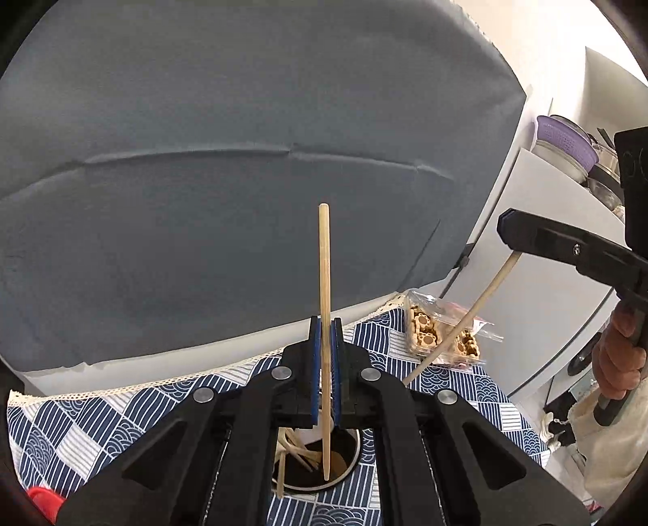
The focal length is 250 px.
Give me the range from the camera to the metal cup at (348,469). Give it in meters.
0.151 m
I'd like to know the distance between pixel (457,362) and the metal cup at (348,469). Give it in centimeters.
37.1 cm
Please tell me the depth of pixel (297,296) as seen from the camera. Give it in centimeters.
40.4 cm
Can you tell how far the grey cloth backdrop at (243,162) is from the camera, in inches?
8.7 in
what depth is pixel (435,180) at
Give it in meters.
0.386 m
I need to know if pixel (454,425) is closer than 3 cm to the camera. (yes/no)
no
